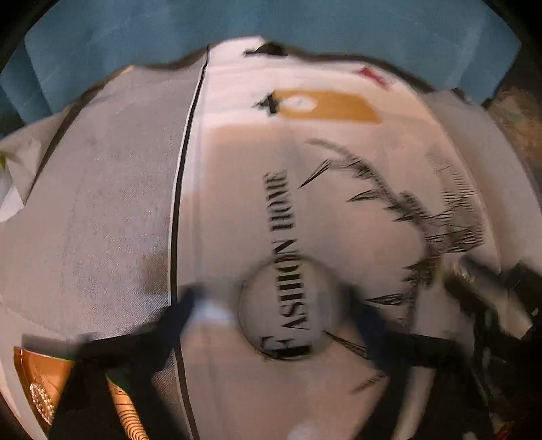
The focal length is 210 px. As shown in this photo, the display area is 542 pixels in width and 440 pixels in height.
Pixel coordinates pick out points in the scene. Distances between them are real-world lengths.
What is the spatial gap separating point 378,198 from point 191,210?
137 mm

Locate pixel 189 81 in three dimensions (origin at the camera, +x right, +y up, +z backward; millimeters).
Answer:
(-106, 195, -207)

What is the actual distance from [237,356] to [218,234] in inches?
3.03

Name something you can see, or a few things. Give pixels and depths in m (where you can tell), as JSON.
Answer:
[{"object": "thin bangle", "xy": [291, 308]}, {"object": "copper tray", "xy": [37, 382]}, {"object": "desk cloth", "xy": [101, 216], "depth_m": 0.136}]

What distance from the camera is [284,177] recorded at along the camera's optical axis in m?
0.15

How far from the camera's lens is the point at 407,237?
0.13 metres

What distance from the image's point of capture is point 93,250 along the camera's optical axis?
0.411ft

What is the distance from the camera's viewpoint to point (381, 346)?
0.07m

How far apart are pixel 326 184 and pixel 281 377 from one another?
13.1 cm

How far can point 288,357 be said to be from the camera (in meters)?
0.10

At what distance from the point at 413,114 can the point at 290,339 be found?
0.930 feet

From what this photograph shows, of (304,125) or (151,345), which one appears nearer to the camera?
(151,345)

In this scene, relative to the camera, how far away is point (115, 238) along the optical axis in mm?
129

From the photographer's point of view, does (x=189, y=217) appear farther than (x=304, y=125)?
No

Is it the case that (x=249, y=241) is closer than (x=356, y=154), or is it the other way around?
(x=249, y=241)

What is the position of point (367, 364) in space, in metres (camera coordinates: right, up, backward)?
(0.061, -0.083, -0.099)

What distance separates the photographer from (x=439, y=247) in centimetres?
12.6

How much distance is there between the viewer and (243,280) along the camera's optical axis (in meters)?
0.12
